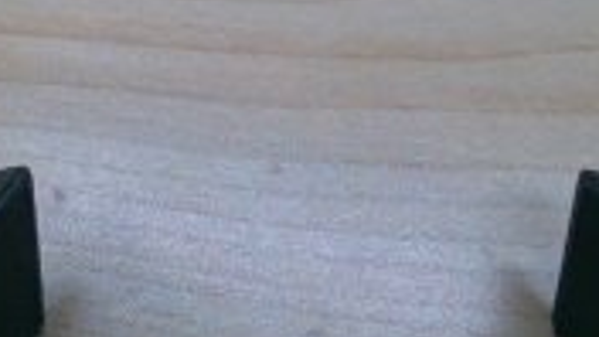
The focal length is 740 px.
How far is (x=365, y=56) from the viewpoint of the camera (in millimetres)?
125

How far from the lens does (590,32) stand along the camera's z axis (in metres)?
0.131

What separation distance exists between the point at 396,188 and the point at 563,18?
0.152ft

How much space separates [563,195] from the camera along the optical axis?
114 mm

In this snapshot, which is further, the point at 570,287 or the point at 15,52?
the point at 15,52

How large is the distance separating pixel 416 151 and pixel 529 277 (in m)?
0.025

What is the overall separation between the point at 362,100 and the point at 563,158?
1.26 inches

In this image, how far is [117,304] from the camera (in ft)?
0.329

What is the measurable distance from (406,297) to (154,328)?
35mm

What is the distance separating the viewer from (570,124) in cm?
12.1

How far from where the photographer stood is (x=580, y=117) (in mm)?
122

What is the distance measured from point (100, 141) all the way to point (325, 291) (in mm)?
42

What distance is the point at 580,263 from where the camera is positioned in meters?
0.088

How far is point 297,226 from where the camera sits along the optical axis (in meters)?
0.108

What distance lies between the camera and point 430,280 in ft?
0.345

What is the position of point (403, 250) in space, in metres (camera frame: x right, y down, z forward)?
(0.015, 0.012, 0.107)

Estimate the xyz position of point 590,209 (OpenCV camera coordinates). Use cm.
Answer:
(3.2, 0.5, 8.5)

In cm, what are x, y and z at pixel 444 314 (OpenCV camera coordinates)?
(2.0, 2.0, 10.3)

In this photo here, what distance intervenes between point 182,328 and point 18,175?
0.032m
